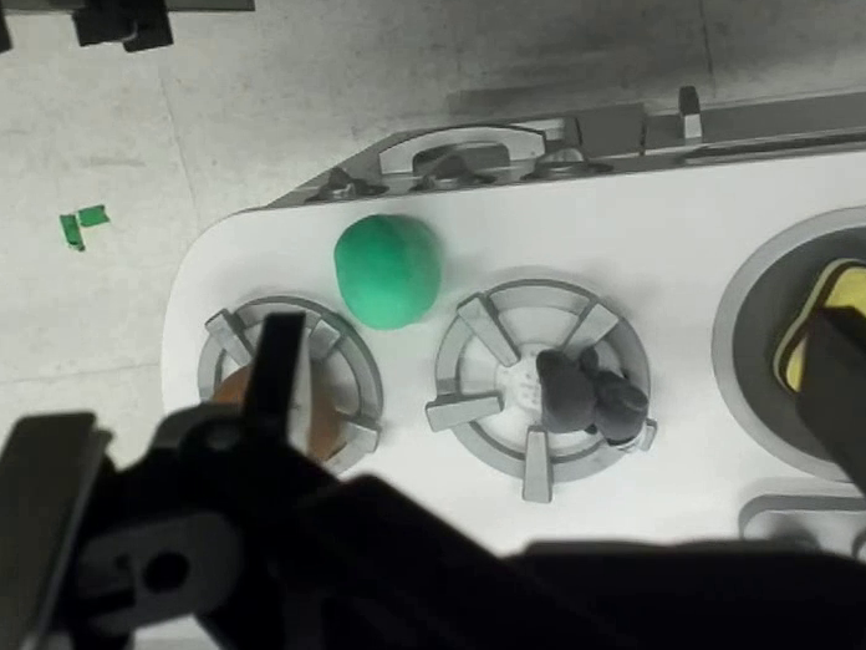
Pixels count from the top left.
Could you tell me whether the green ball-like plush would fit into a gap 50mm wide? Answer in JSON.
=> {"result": false}
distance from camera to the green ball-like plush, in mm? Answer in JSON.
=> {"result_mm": 548}
